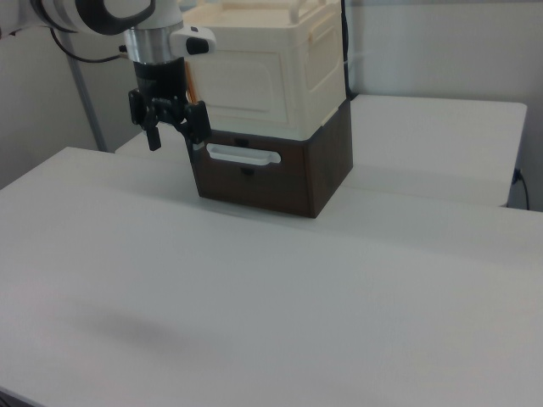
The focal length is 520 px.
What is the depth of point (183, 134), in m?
0.81
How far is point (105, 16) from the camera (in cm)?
62.9
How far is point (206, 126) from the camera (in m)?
0.80
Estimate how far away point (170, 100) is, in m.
0.79
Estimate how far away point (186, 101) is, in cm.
79.7
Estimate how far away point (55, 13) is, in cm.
65.1
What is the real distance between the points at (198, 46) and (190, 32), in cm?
2.2
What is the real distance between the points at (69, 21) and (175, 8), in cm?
14.9
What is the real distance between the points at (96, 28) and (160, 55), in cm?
11.1
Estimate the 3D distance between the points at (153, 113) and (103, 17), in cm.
20.4
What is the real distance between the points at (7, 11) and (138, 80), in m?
0.19
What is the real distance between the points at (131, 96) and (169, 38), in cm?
14.7
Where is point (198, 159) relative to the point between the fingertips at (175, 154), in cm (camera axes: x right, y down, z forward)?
4.4, 1.1, -3.1
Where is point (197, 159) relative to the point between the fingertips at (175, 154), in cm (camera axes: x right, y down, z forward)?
4.2, 1.2, -3.6
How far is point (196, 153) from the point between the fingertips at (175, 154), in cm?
6.0
